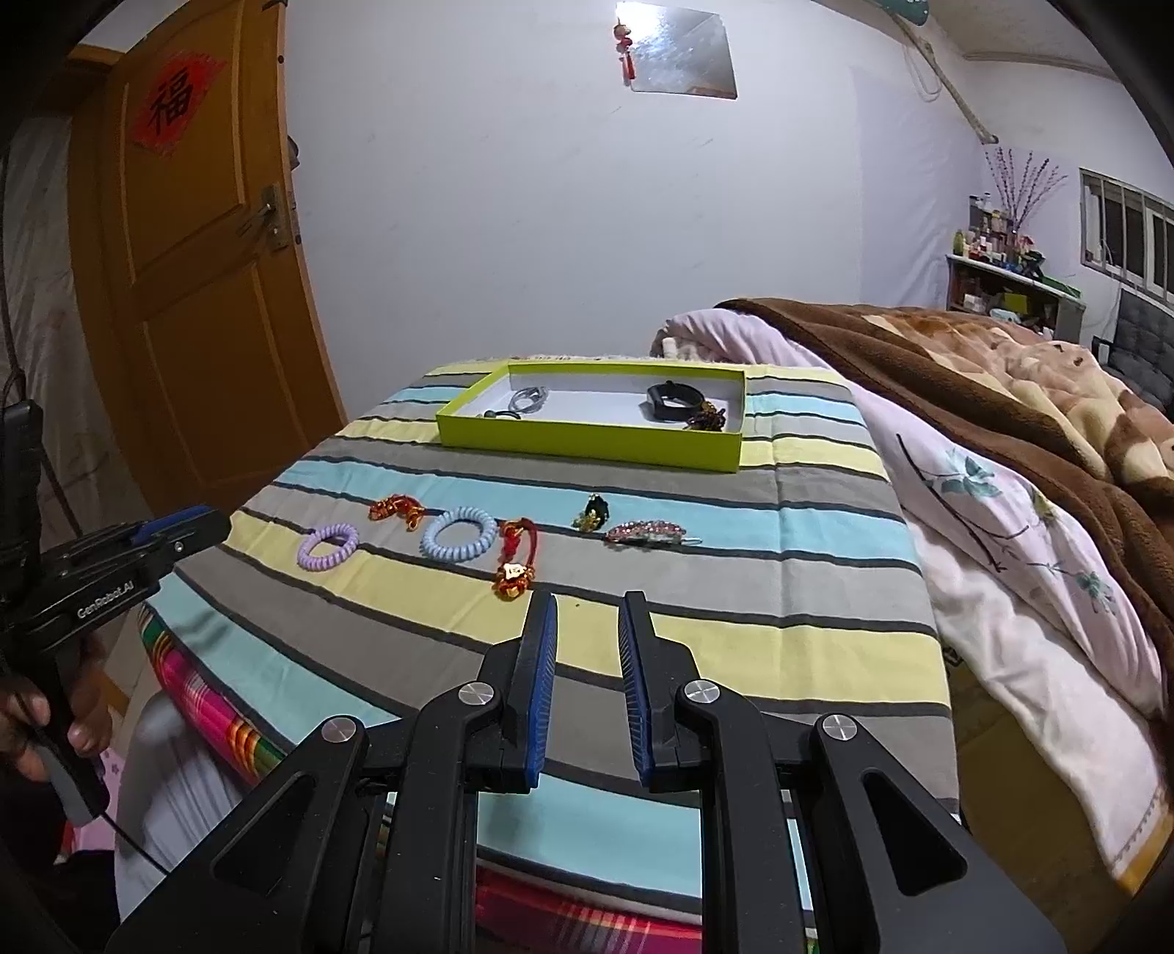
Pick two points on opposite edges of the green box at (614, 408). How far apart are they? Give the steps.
Physical size: about 29.2 cm
Edges: (460, 394), (742, 420)
Size in pixels = sqrt((742 - 460)^2 + (420 - 394)^2) = 283 px
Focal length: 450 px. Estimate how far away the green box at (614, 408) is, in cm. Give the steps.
Distance from the camera = focal length * physical size / size in pixels = 450 * 29.2 / 283 = 46.4 cm
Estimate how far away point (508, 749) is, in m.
0.068
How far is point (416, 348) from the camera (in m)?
1.380
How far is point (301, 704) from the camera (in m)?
0.190
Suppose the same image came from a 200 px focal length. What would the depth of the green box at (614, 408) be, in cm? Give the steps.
Distance from the camera = focal length * physical size / size in pixels = 200 * 29.2 / 283 = 20.6 cm
